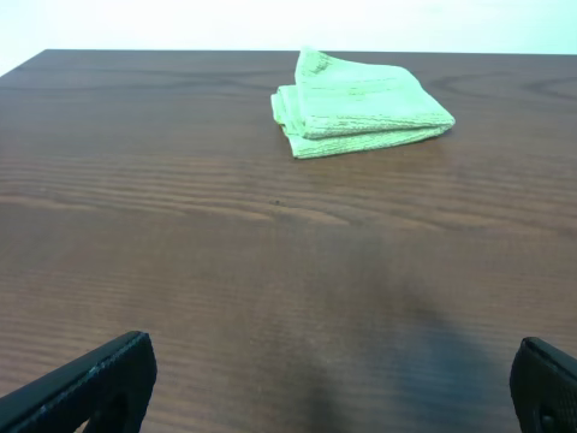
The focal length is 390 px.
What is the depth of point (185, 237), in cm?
30.8
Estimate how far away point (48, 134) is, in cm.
42.8
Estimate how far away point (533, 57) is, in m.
0.53
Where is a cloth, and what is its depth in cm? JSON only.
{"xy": [355, 107], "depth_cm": 37.4}
